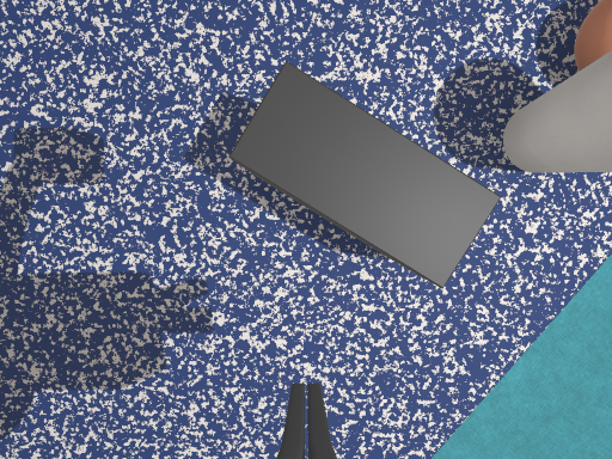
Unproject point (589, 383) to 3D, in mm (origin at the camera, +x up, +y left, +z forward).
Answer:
(-448, -828, 1074)

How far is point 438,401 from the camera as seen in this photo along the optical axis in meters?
0.261

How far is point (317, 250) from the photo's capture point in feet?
0.835

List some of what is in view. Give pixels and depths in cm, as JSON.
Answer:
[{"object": "cup", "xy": [565, 124], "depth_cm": 18.3}, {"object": "box", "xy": [363, 176], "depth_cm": 15.8}]

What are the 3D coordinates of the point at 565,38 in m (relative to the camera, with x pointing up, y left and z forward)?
(0.128, -0.175, 0.248)

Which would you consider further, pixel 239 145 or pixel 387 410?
pixel 387 410

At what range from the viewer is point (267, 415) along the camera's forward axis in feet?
0.855

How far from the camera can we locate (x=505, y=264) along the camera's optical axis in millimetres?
256

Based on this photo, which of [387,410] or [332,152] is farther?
[387,410]

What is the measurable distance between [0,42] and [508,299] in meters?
0.386

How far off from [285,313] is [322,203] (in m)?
0.122

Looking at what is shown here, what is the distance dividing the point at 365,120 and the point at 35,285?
0.248 m

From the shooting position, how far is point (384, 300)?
0.257 m

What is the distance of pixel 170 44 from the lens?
0.246m

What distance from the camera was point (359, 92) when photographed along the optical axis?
249 millimetres

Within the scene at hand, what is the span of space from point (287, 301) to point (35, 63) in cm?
23.2

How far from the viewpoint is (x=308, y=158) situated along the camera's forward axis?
15.7 centimetres
